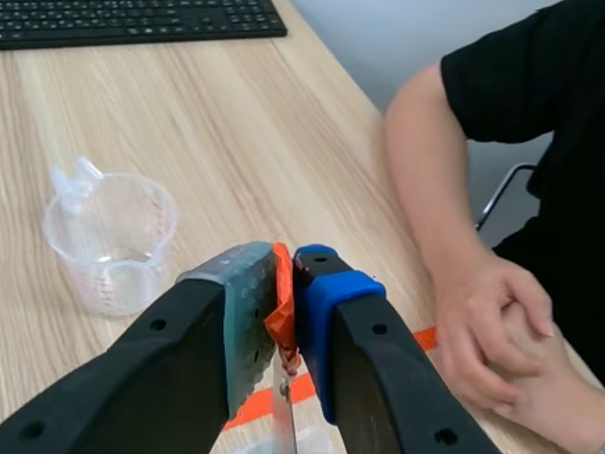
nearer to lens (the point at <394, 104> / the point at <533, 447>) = the point at <533, 447>
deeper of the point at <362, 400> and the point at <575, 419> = the point at <575, 419>
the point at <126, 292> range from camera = 42.3 cm
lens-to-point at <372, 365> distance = 7.9 cm
